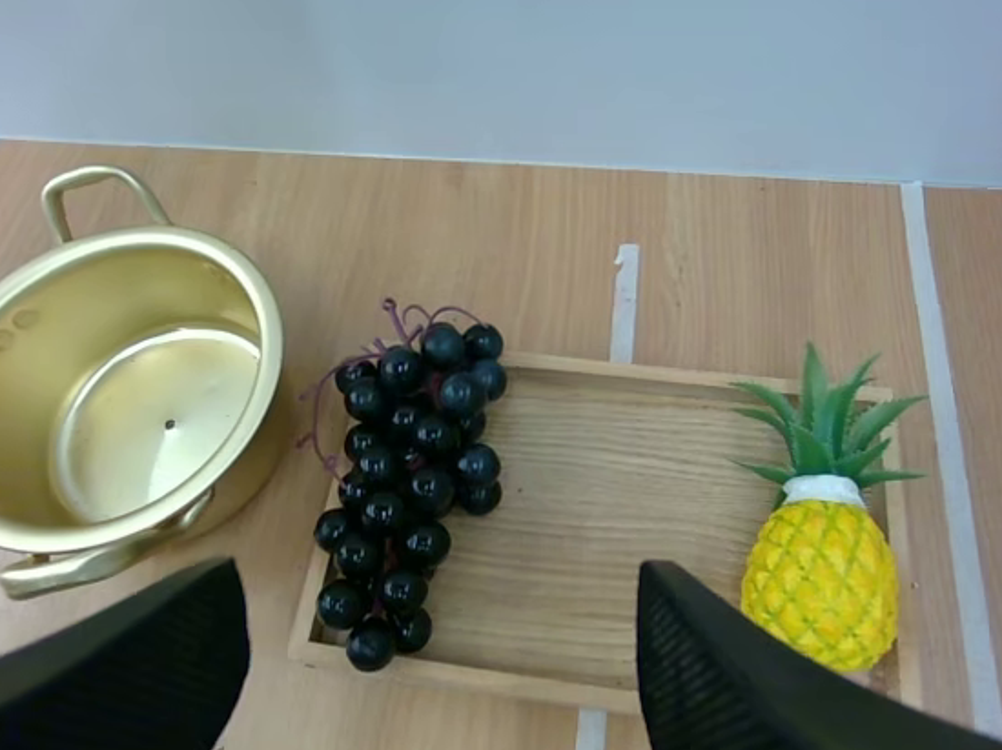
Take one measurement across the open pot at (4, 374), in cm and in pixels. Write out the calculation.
Physical span ≈ 16.3 cm
Edges: (14, 550), (218, 239)
Span in the image = sqrt((218 - 14)^2 + (550 - 239)^2) = 372 px
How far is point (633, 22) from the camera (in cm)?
35.3
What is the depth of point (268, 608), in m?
0.338
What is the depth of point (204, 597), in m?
0.103
